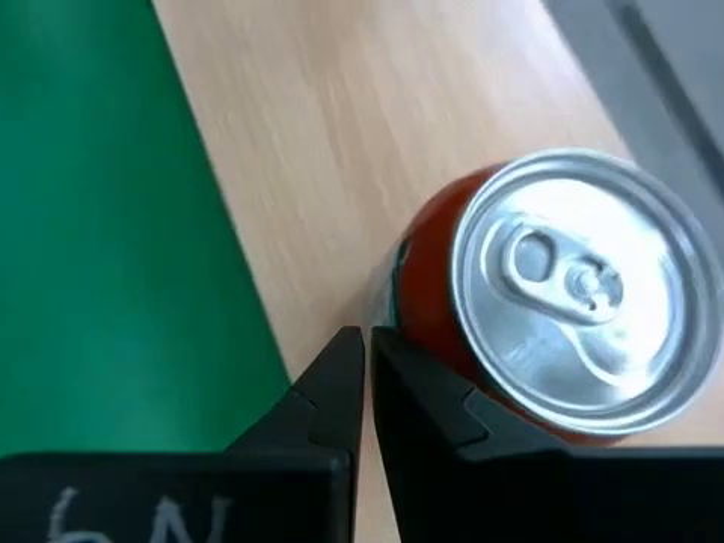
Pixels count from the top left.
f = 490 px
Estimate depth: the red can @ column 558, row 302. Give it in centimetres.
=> 9.5 centimetres.
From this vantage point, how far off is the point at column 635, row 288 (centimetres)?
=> 10.0 centimetres.
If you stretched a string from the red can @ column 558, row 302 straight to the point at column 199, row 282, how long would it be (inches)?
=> 7.6 inches.
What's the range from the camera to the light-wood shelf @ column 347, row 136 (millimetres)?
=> 231 millimetres.
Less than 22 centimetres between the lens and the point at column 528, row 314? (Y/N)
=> Y.
